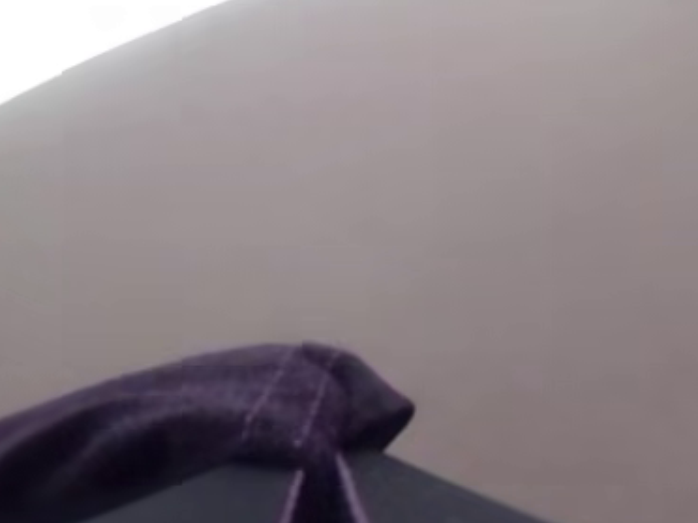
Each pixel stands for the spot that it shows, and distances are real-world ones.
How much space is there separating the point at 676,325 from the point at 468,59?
0.277m

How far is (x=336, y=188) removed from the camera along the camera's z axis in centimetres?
44.7

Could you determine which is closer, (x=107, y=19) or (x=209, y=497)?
(x=209, y=497)

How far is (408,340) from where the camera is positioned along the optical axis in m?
0.398

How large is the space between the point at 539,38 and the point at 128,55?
364 millimetres

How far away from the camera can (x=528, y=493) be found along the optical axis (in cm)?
35.9

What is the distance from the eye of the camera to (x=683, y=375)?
0.410 m

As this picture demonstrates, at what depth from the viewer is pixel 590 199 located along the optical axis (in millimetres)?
473

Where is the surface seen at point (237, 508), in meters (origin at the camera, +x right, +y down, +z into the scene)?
(-0.012, 0.028, 0.068)

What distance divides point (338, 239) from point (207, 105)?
149 mm

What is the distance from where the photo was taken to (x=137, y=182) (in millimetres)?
431

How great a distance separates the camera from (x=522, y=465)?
36.7 centimetres

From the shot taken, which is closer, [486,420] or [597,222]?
[486,420]

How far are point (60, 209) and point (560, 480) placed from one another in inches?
14.65

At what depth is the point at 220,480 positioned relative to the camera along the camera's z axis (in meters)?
0.078

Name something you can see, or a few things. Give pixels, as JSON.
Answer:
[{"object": "cloth", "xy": [98, 426]}]

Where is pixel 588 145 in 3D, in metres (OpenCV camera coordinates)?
(0.196, -0.096, 0.500)

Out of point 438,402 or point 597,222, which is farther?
point 597,222
